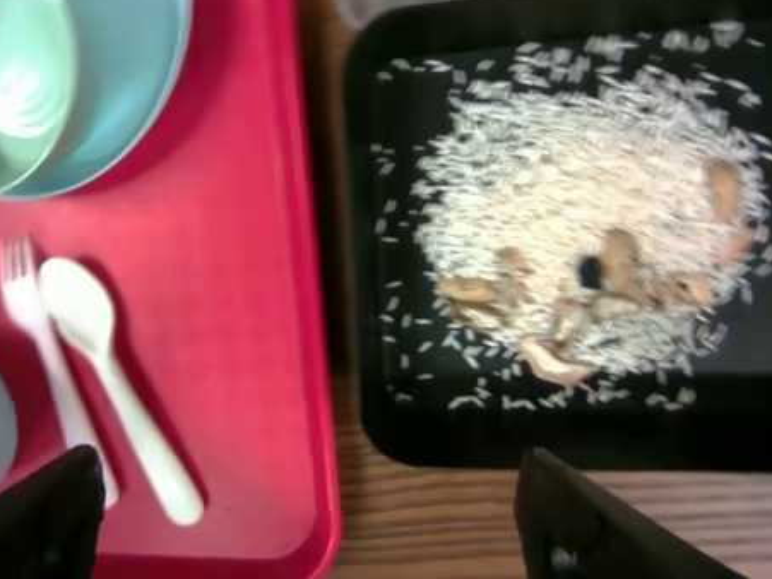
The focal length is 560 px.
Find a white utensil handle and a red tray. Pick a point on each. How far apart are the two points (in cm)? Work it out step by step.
White utensil handle: pixel (163, 466), depth ≈ 29.4 cm
Red tray: pixel (189, 226), depth ≈ 27.9 cm
Difference in the image plane ≈ 12.7 cm
Depth difference = 29.4 − 27.9 = 1.5 cm
Distance = √(difference in the image plane² + depth difference²) = √(12.7² + 1.5²) = 12.8 cm
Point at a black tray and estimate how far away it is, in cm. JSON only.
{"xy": [771, 422], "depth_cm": 24.2}
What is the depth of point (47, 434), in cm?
31.5
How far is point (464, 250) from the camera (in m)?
0.255
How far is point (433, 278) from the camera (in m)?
0.260
